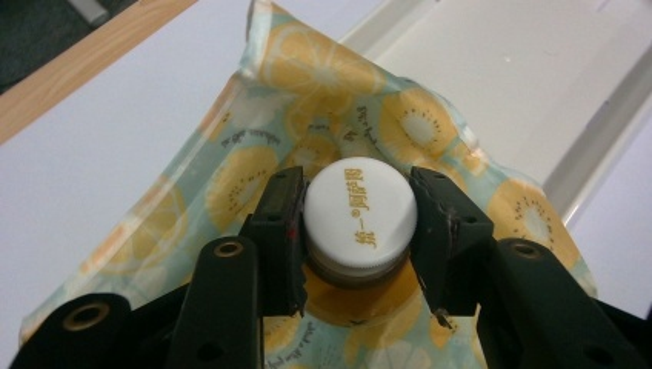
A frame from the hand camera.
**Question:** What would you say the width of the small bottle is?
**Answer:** About 2.7 cm, judging by the image.

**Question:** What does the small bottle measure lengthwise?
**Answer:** About 5.5 cm, I think.

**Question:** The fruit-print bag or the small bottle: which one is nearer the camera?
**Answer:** It looks like the small bottle is nearer.

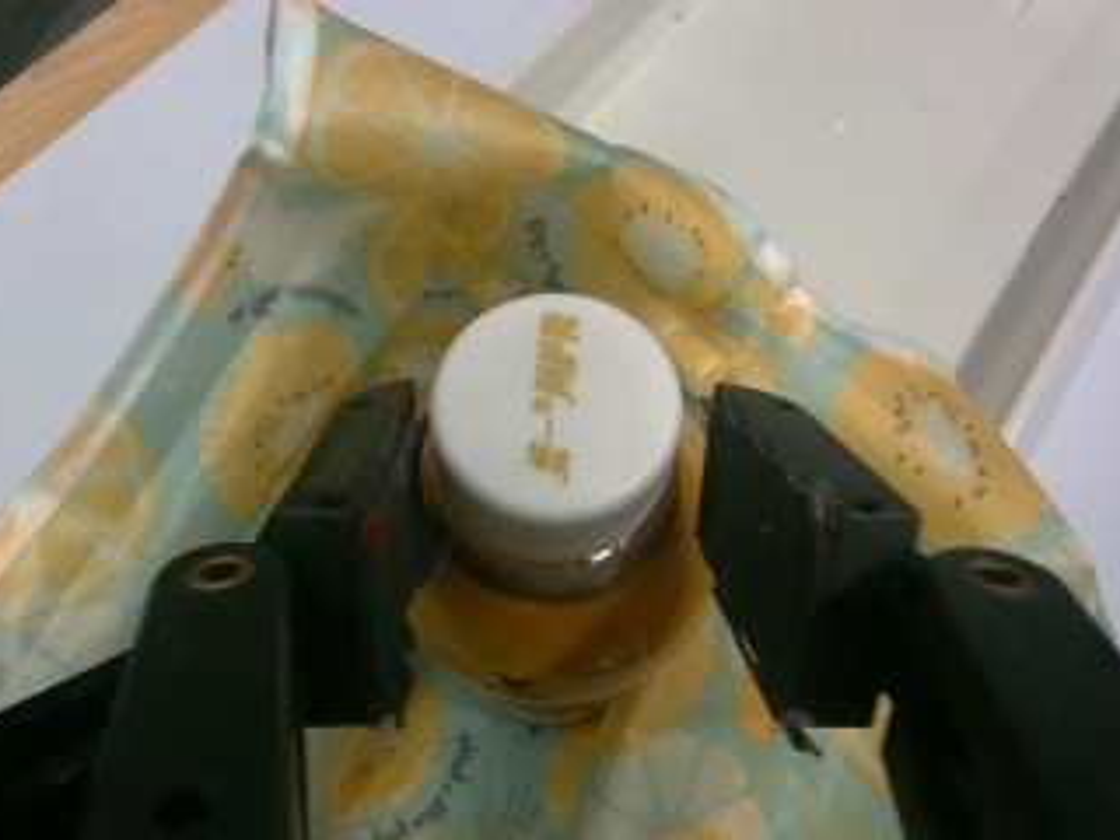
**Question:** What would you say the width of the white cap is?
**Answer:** About 2.9 cm, judging by the image.

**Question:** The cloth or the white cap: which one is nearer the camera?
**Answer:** It looks like the white cap is nearer.

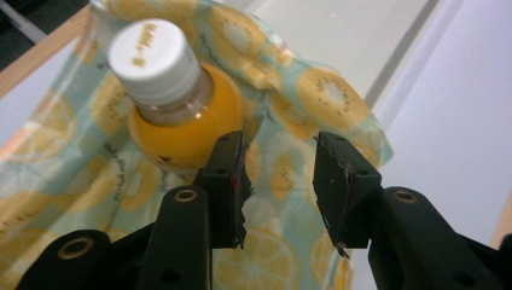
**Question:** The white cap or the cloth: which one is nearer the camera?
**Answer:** It looks like the white cap is nearer.

